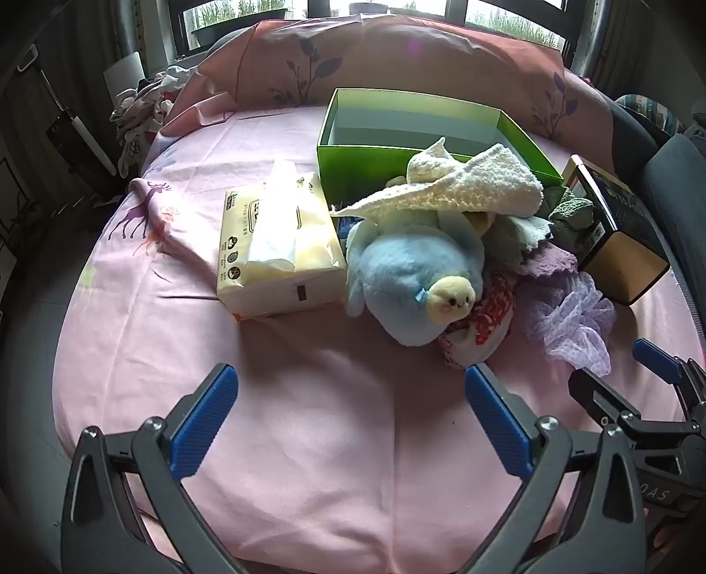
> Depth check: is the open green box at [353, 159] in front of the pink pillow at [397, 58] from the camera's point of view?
Yes.
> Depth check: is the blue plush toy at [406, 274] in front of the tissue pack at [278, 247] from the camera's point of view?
Yes.
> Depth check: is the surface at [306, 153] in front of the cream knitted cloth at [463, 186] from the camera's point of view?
No.
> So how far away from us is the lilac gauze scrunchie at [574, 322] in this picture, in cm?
15.1 cm.
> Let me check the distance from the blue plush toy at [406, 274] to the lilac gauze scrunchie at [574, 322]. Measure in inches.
5.6 in.
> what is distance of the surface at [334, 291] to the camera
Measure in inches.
7.7 in.
